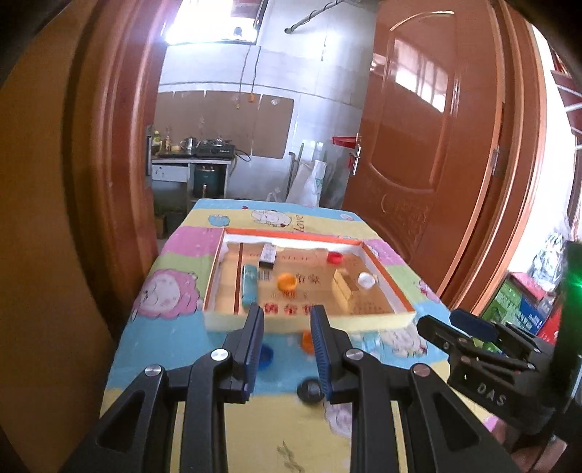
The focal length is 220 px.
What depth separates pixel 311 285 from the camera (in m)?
0.36

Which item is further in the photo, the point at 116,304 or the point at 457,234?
the point at 457,234

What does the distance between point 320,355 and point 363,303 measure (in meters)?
0.28

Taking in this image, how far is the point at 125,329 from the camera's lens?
0.21m

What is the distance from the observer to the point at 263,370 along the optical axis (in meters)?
0.22

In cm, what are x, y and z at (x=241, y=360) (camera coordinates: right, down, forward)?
(-1.8, 4.0, 7.7)

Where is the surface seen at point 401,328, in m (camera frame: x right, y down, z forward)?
(0.174, 0.116, 0.304)

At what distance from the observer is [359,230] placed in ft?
2.09

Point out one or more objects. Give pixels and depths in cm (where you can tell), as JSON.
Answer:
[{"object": "orange cap", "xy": [306, 340]}, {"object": "red cap", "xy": [335, 257], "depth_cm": 43.2}, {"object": "white cap", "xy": [366, 280], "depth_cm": 38.0}, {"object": "tan block", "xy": [346, 293], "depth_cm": 34.8}, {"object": "teal tube", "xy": [249, 284], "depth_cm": 31.7}, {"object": "black cap", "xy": [309, 391], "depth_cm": 19.1}]

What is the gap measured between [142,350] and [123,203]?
19.1 centimetres

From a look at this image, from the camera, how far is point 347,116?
2036 millimetres

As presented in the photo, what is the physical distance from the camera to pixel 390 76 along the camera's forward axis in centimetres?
76.6

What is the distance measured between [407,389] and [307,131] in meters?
2.41

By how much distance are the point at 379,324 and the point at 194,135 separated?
2292 millimetres

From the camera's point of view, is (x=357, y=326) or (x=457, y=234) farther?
(x=457, y=234)

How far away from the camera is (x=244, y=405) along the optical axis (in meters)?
0.18

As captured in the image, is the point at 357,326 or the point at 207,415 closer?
the point at 207,415

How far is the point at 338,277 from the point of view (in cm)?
37.3
